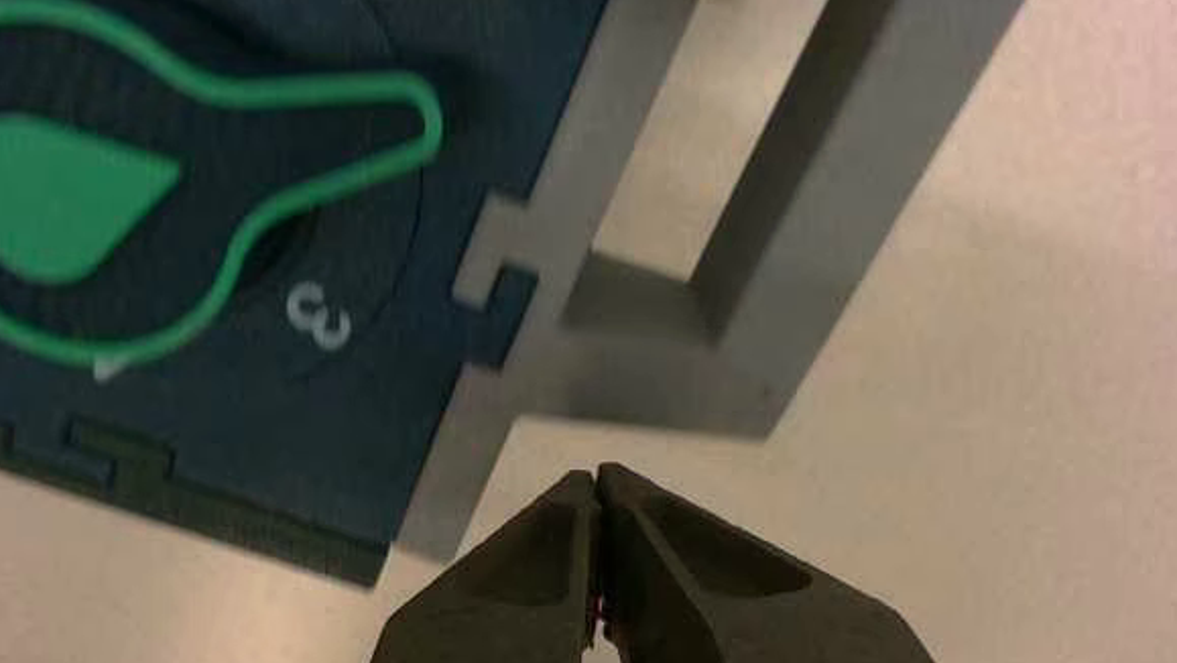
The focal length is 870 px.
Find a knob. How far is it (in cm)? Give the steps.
Pixel: (96, 192)
Edge pixels: (83, 364), (194, 7)
Span in pixels = √((194 - 83)² + (364 - 7)²) = 374 px
Real span ≈ 4.4 cm
Distance from the camera = focal length · real span / span in pixels = 870 · 4.4 / 374 = 10.2 cm
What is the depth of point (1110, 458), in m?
0.228
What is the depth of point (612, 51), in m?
0.106
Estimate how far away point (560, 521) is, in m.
0.110
